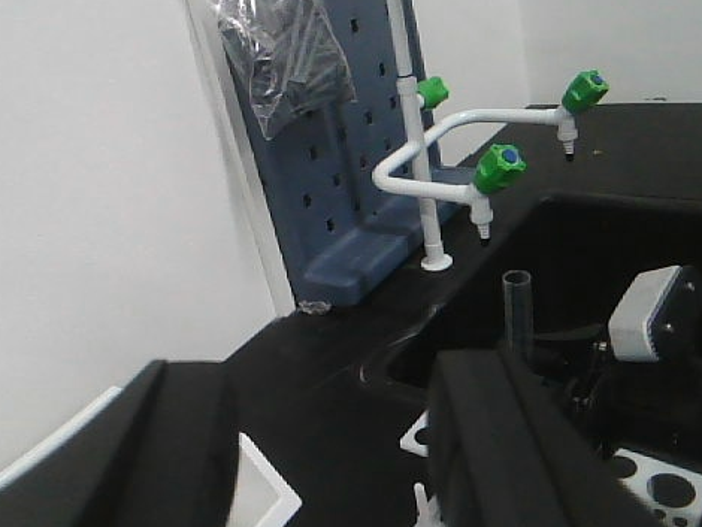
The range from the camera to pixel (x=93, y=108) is 76.1 cm.
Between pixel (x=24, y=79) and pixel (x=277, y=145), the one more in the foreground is pixel (x=24, y=79).
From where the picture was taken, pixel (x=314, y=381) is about 88.6 cm away.
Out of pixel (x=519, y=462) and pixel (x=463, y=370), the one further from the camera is pixel (x=463, y=370).
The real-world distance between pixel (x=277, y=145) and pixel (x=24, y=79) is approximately 33.1 cm.
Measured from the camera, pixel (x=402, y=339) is 92.5 cm away.
